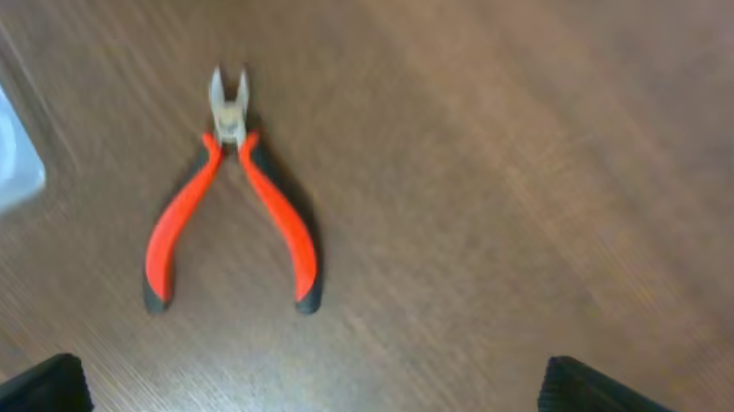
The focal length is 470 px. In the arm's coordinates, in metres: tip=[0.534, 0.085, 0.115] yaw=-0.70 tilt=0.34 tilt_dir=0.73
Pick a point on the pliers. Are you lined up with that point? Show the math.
Pliers: pixel (276, 190)
Going straight down, the gripper lands at: (297, 262)
Error right in the image ≈ -0.009 m
Error up in the image ≈ 0.031 m
Image right, in the arm's axes = (cos(yaw), sin(yaw)) = (cos(-0.70), sin(-0.70)) = (0.765, -0.644)
Image up, in the arm's axes = (-sin(yaw), cos(yaw)) = (0.644, 0.765)
Move = error right · image right + error up · image up = -0.009 · (0.765, -0.644) + 0.031 · (0.644, 0.765) = (0.013, 0.030) m
New position = tip + move = (0.534, 0.085) + (0.013, 0.030) = (0.547, 0.115) m
Distance to move = √(0.013² + 0.030²) = 0.033 m
Lined up (within 0.02 m)? 0.033 ≥ 0.02, so no
